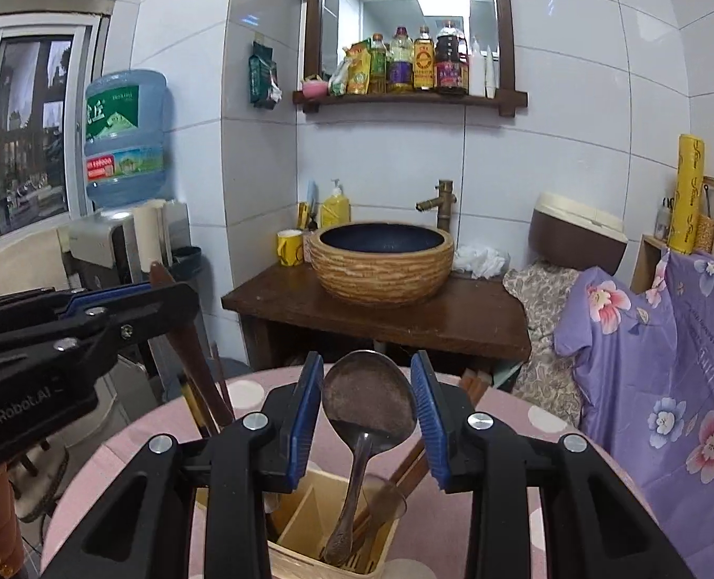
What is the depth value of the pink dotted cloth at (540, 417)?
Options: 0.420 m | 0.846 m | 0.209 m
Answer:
0.420 m
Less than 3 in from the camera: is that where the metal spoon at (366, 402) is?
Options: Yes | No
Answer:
No
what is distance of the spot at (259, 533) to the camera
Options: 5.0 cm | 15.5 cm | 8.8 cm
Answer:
5.0 cm
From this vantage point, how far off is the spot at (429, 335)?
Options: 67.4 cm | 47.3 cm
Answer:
67.4 cm
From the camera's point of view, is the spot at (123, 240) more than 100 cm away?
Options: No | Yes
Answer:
No
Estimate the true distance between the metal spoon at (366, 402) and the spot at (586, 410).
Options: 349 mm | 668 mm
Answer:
668 mm
